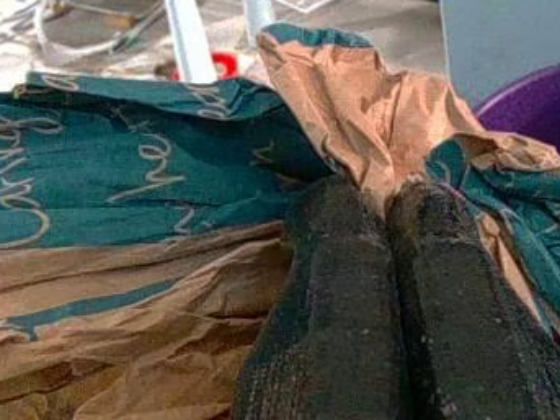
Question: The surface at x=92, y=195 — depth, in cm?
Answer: 12.0 cm

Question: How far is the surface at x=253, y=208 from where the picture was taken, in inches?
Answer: 4.6 in

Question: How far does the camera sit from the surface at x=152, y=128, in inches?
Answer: 5.0 in

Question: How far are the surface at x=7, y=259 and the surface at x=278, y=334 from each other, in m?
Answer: 0.061 m

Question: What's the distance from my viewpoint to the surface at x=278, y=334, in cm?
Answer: 6.7 cm

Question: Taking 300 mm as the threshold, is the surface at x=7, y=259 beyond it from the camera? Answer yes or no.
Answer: no

